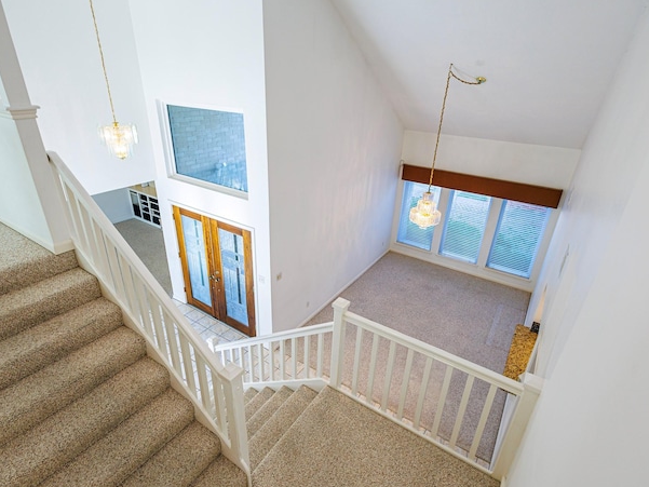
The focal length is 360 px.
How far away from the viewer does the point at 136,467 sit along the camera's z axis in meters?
2.06

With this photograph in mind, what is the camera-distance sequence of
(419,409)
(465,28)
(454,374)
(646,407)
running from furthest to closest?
(454,374), (465,28), (419,409), (646,407)

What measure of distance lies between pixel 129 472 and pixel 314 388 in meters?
1.75

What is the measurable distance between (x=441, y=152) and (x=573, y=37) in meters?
3.51

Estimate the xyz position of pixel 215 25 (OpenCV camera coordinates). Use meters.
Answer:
(-1.13, -2.27, 3.70)

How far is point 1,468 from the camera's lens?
5.70 ft

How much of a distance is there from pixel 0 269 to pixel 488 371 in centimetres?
314

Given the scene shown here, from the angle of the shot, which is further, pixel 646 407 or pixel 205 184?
pixel 205 184

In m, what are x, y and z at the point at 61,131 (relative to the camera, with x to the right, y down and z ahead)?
(-3.18, -1.35, 4.30)

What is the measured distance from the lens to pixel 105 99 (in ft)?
15.0

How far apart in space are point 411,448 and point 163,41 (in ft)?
15.9

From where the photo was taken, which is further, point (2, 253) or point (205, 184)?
point (205, 184)

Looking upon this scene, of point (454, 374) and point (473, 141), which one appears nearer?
point (454, 374)

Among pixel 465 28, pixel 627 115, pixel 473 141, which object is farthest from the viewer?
pixel 473 141

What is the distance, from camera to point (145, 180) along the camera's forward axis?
5.29 meters

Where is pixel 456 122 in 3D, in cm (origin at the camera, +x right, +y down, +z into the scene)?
(219, -202, 600)

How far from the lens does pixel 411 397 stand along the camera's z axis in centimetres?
439

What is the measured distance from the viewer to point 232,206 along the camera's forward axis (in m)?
4.63

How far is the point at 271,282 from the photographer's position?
15.4 ft

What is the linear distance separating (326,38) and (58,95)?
127 inches

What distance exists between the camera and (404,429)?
280cm

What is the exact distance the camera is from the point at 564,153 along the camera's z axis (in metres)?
5.83

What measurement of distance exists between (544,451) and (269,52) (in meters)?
3.77
